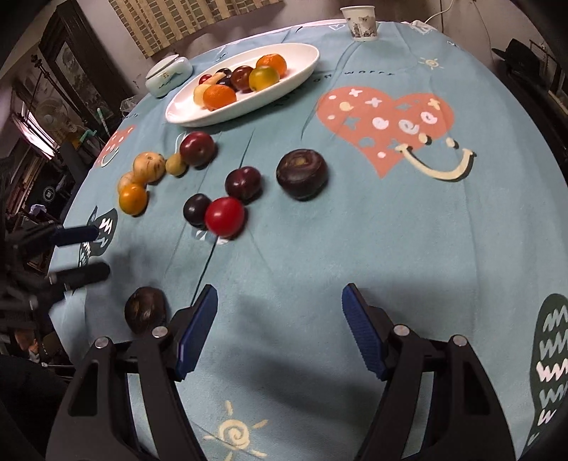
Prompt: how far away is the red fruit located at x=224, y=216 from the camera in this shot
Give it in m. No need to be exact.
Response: Approximately 0.16 metres.

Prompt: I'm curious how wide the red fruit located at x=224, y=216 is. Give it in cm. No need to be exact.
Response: Approximately 3 centimetres.

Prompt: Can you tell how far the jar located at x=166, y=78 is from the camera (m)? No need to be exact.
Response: 0.39 metres.

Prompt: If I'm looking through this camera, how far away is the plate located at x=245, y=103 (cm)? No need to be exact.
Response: Maybe 20 centimetres.

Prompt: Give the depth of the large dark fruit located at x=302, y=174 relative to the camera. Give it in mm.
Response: I'd say 155 millimetres.

